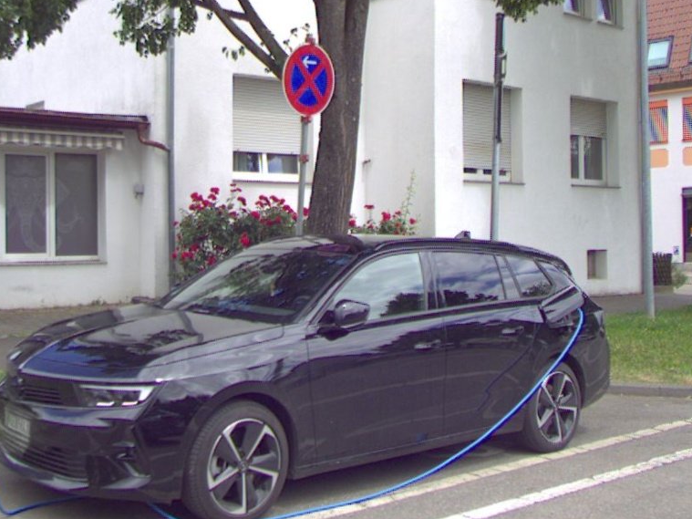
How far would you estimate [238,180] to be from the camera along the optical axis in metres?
14.8

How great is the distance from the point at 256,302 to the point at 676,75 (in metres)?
33.7

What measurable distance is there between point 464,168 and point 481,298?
33.3ft

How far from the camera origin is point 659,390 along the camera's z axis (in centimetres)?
894

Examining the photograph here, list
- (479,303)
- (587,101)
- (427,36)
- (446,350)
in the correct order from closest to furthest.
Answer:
1. (446,350)
2. (479,303)
3. (427,36)
4. (587,101)

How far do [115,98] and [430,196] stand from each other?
5.56 metres

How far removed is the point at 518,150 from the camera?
17407mm

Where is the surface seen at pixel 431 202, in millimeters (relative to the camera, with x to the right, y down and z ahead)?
(1396, -943, 15692)

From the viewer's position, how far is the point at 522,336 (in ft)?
20.1

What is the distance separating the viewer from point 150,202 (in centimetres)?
1385

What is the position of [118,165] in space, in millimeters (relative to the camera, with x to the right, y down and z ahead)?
(-3561, -1410, 13780)

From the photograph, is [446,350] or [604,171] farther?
[604,171]

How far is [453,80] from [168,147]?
516 centimetres

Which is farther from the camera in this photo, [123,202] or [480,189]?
[480,189]

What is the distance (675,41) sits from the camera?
37.1m

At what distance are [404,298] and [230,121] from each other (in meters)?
8.94

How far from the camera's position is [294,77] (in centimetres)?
748

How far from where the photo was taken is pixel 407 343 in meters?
5.53

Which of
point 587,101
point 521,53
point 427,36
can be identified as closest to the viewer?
point 427,36

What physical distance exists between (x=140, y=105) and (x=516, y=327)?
9333mm

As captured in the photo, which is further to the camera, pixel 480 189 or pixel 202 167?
pixel 480 189

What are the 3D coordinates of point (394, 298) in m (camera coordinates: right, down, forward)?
(0.32, 0.26, 6.60)

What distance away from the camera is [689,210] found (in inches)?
1438
